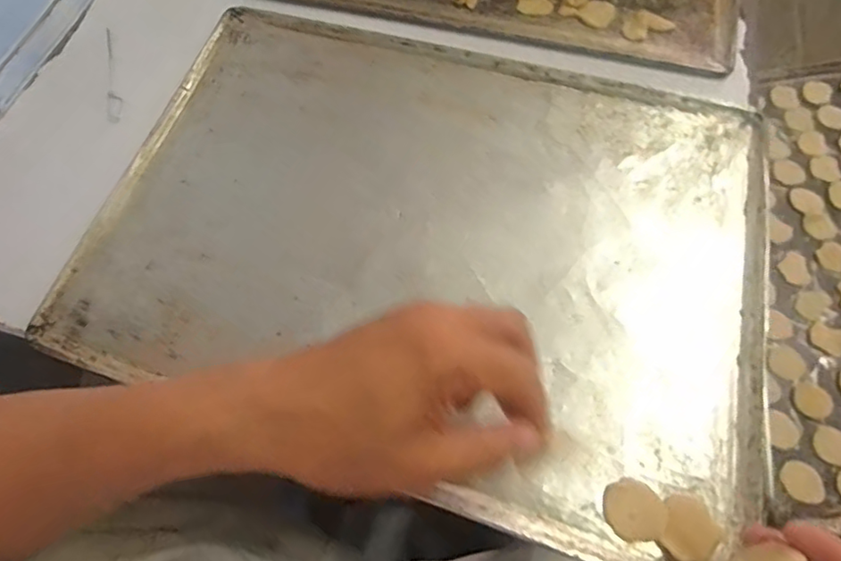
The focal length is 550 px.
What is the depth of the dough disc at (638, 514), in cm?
30.3
